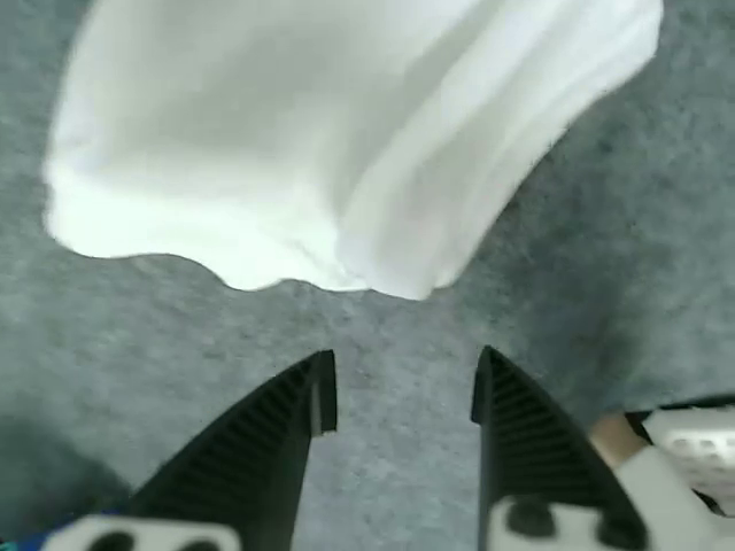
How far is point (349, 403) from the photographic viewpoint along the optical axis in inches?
9.06

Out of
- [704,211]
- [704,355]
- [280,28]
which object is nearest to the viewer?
[280,28]

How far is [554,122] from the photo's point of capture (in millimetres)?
182

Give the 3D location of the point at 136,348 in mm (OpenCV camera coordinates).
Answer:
(-97, 31, 221)

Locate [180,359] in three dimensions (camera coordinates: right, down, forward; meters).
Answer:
(-0.079, 0.036, 0.223)

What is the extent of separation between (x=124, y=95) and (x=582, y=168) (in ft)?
0.522

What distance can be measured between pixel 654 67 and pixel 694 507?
0.155 metres

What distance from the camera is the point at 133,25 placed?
16.5 centimetres

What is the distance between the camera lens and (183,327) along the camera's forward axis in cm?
21.7

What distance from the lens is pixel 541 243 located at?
0.664 feet

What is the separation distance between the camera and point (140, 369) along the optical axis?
224mm

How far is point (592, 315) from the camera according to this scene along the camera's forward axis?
0.213m

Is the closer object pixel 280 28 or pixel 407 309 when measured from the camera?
pixel 280 28

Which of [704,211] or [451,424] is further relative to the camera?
[451,424]

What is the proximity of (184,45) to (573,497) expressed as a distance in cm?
16.5

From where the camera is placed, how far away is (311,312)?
0.703 feet

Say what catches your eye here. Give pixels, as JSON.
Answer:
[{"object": "white shirt", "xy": [323, 138]}]

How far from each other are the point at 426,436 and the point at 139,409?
12.9 cm
